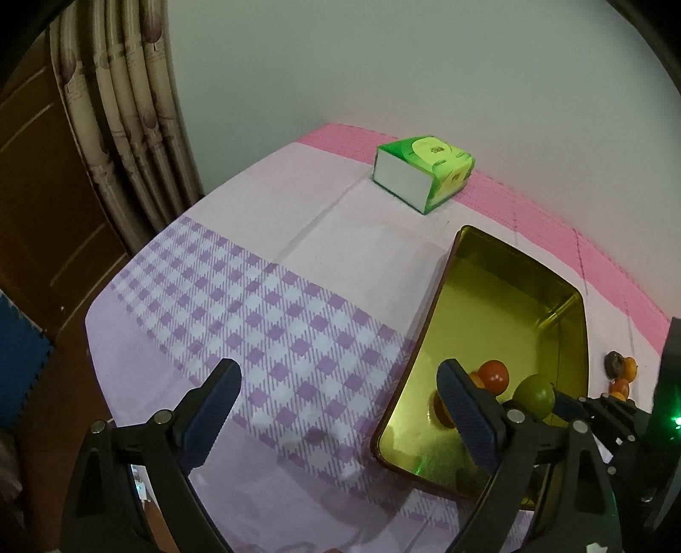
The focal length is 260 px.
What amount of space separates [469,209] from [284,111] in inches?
19.83

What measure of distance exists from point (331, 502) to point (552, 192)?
1.863 feet

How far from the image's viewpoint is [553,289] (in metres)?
0.228

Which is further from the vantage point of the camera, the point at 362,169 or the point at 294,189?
the point at 362,169

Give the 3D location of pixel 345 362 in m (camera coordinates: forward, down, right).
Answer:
(0.207, 0.059, 0.006)

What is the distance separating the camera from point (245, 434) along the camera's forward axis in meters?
0.167

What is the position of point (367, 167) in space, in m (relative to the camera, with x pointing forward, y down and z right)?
(0.383, -0.193, 0.045)

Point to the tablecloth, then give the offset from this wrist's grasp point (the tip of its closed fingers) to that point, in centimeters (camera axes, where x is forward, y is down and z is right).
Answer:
(264,298), offset (10.5, -2.7, -6.9)

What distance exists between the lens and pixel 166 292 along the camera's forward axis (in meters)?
0.233

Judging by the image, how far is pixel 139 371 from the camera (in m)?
0.182

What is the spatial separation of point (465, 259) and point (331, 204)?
17.7cm

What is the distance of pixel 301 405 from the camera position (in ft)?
0.605

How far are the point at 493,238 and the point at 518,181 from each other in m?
0.276

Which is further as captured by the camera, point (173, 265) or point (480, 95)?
point (480, 95)

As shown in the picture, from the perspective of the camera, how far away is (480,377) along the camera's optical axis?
0.599ft

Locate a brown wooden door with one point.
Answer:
(42, 204)

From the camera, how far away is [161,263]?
9.98 inches

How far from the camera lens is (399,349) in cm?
21.6

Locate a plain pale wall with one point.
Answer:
(382,64)

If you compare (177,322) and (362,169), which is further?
(362,169)

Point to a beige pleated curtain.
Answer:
(127, 128)
